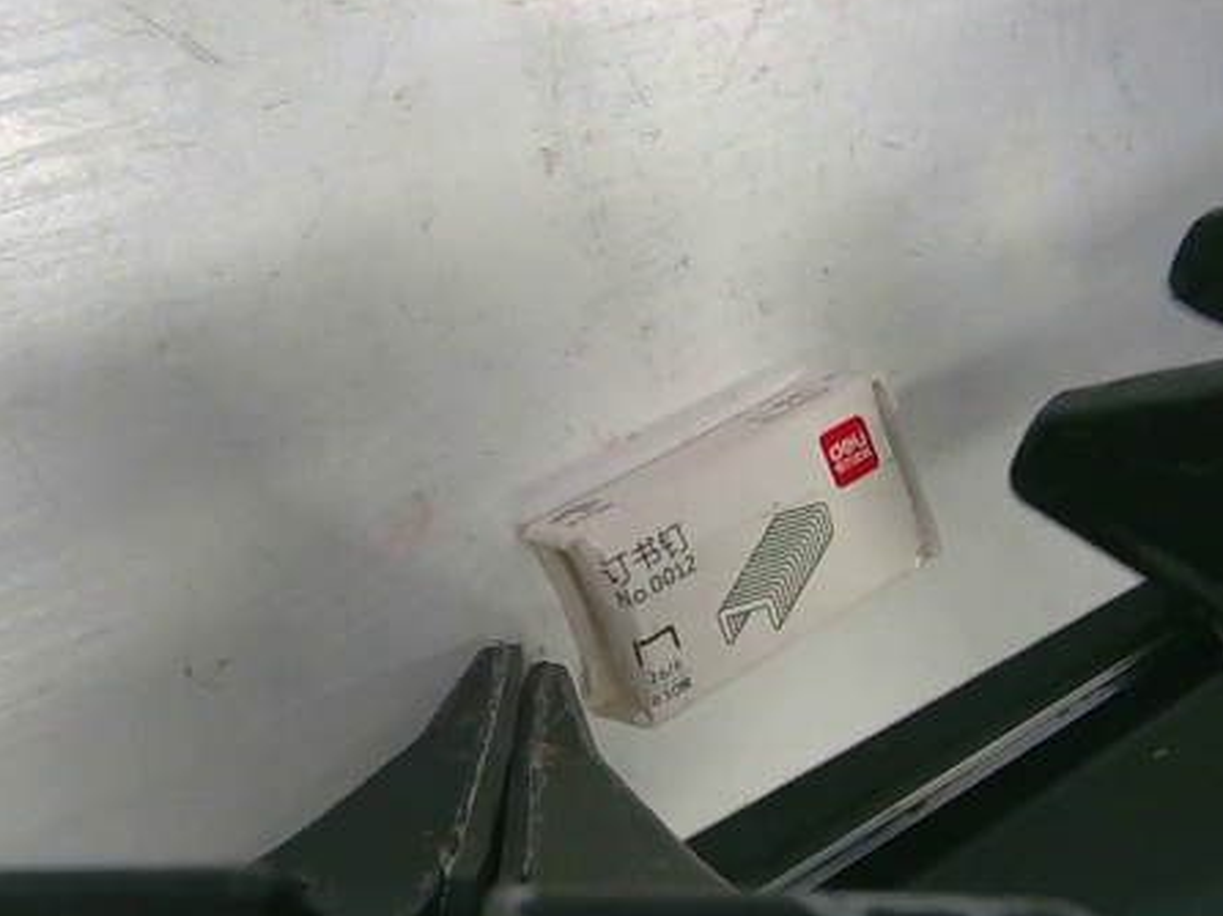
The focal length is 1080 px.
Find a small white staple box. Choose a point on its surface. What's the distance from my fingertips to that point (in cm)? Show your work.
Where the fingertips would meet: pixel (523, 682), depth ≈ 14.9 cm
Small white staple box: pixel (733, 544), depth ≈ 14.7 cm
Forward = object depth - fingertip depth = 14.7 - 14.9 = -0.2 cm
Right of the fingertips ≈ 2.9 cm
Down from the fingertips ≈ -1.9 cm
Distance = sqrt(forward^2 + right^2 + down^2) = sqrt((-0.2)^2 + 2.9^2 + (-1.9)^2) = 3.5 cm
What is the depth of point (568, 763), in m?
0.101
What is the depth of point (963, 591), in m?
0.192
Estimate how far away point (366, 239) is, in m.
0.136
